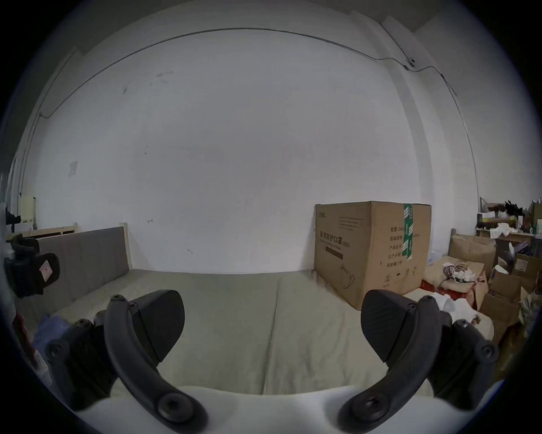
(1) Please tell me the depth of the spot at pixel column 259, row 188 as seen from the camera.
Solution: The depth is 1.104 m.
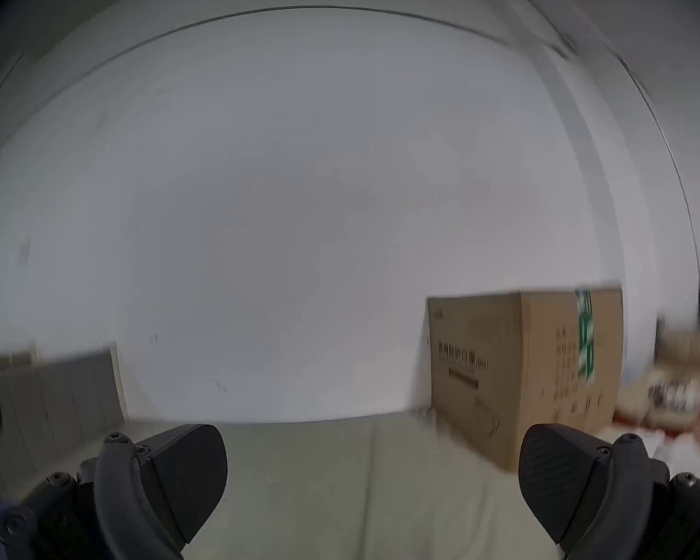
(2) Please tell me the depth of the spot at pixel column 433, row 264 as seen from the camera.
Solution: The depth is 1.159 m.
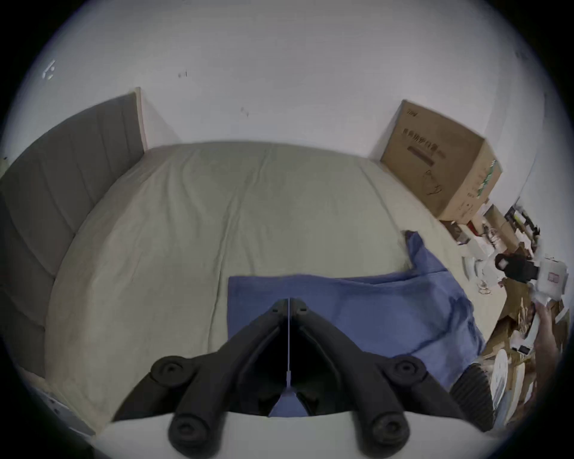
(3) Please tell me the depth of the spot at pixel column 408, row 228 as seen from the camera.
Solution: The depth is 0.509 m.
